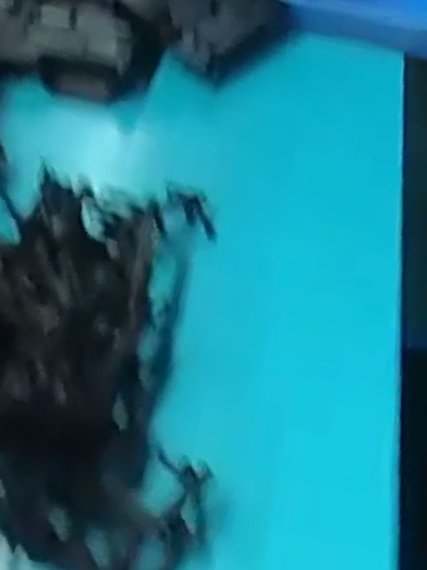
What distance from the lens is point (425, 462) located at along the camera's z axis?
3.857 feet

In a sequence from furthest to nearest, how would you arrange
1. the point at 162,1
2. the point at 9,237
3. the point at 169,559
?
the point at 162,1, the point at 9,237, the point at 169,559

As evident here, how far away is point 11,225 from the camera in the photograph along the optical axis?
347mm

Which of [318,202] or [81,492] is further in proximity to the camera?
[318,202]

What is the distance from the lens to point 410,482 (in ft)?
3.81

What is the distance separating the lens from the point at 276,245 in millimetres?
431

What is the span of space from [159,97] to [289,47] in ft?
0.25

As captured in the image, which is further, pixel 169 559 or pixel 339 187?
pixel 339 187

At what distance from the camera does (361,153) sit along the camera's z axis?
1.411ft

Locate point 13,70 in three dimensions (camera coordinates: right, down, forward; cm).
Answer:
(-10.1, -10.8, 41.7)

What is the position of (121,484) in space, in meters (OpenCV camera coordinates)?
(-0.031, 0.068, 0.302)

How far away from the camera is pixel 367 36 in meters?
0.44

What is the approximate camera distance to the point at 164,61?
41.9 centimetres

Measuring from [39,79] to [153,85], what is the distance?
0.188ft

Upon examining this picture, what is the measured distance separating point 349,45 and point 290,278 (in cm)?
13.3

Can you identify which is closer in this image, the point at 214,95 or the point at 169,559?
the point at 169,559

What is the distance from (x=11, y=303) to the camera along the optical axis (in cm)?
29.8

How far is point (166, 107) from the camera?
424 mm

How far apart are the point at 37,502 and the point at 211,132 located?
0.21m

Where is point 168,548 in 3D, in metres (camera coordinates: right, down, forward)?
(-0.014, 0.084, 0.288)

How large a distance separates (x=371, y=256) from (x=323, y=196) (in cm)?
4.1

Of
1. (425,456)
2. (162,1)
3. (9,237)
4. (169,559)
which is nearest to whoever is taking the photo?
(169,559)

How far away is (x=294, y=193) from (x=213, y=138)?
0.169ft
